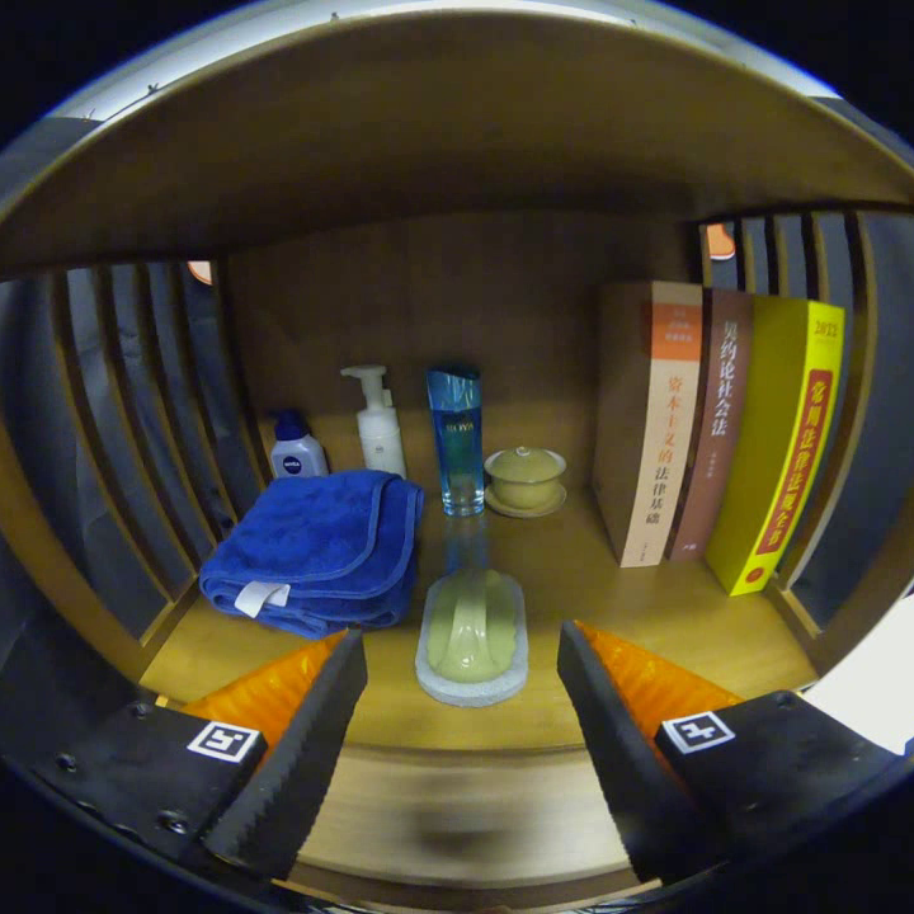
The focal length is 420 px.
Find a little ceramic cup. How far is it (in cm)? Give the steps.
Position in the image: (523, 467)
Edge pixels: (493, 479), (557, 479)
Span in pixels = 557 − 493 = 64 px
True span ≈ 6.6 cm
Depth = focal length × true span / span in pixels = 420 × 6.6 / 64 = 43.3 cm
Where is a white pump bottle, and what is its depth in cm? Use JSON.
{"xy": [376, 420], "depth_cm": 44.5}
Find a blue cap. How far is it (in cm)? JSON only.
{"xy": [292, 427], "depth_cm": 45.6}
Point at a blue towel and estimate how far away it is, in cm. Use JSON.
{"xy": [325, 531], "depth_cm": 32.9}
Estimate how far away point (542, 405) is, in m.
0.462
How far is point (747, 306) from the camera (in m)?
0.232
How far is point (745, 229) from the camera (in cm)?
24.7
